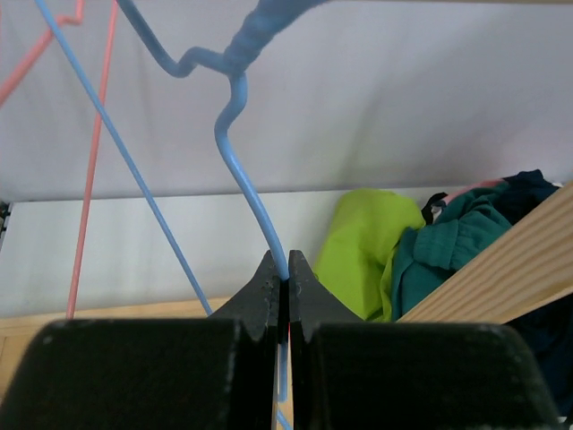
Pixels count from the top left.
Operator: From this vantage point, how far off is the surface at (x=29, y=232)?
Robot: 0.589 m.
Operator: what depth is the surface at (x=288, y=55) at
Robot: 0.402 m.
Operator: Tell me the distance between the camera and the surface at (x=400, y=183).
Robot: 0.698 m.
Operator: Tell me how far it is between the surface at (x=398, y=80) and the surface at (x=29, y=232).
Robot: 0.639 m.
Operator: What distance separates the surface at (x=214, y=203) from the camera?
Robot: 0.649 m.
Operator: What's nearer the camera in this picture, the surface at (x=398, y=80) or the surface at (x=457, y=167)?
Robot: The surface at (x=398, y=80).
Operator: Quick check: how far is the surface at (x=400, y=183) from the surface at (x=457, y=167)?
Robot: 0.111 m.
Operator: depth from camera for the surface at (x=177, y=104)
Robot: 0.452 m.
